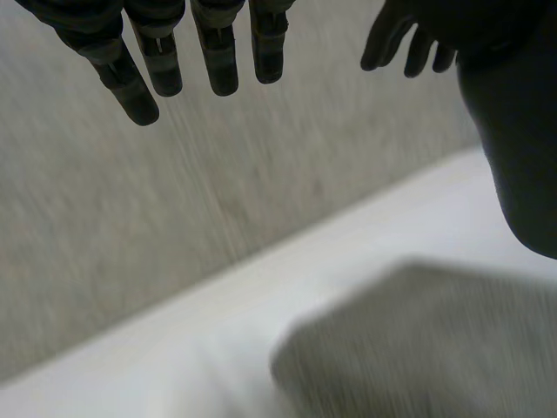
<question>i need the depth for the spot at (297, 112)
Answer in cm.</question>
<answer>About 66.7 centimetres</answer>
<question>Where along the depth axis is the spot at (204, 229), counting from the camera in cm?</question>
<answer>About 60.5 centimetres</answer>
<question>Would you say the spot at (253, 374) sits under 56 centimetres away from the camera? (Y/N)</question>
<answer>Y</answer>
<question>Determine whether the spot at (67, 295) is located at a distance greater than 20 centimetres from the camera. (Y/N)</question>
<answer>Y</answer>
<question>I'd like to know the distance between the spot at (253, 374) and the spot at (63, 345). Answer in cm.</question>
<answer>About 37.8 centimetres</answer>
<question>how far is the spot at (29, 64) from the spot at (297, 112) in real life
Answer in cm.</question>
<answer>About 43.4 centimetres</answer>
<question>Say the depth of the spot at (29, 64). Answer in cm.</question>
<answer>About 48.4 centimetres</answer>
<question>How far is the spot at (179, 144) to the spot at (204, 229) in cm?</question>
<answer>About 15.3 centimetres</answer>
